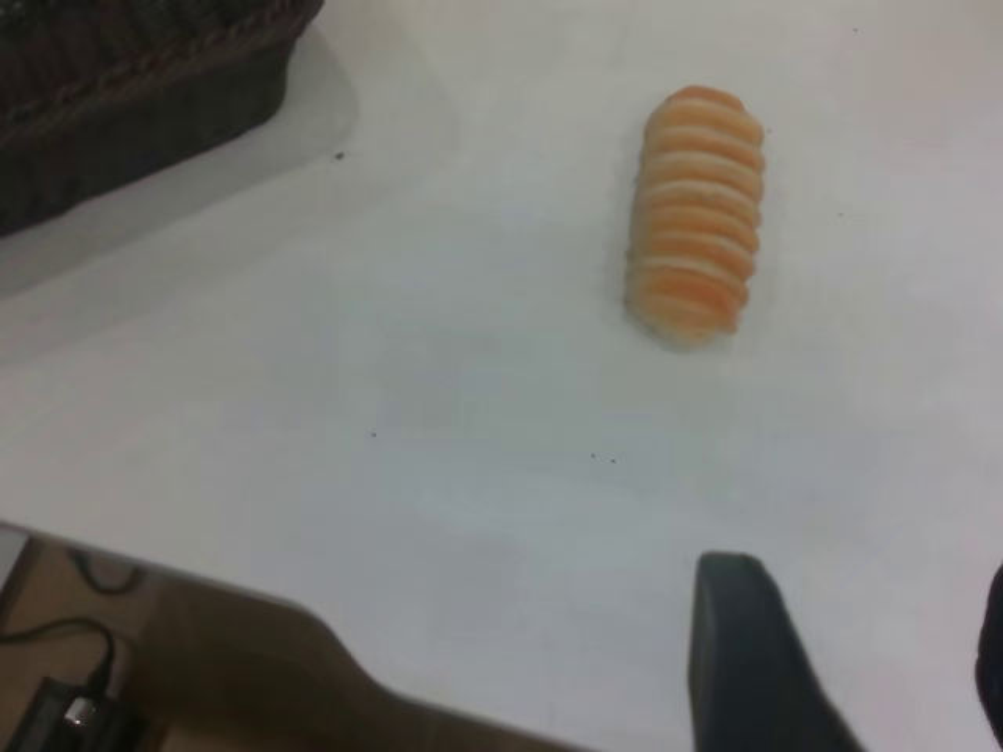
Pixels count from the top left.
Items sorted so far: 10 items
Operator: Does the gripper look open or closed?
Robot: Open
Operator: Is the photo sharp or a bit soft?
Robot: The photo is a bit soft and slightly blurry, especially near the bottom edge.
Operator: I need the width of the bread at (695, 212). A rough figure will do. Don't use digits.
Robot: Six centimetres.
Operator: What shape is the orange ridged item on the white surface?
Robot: Oblong with rounded ends
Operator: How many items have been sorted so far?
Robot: So far, 10 items have been sorted.
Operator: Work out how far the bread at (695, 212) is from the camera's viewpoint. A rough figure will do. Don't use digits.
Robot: Forty-six centimetres.
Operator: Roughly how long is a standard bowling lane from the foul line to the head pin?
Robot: It is about 18.3 metres, or 60 feet, long.
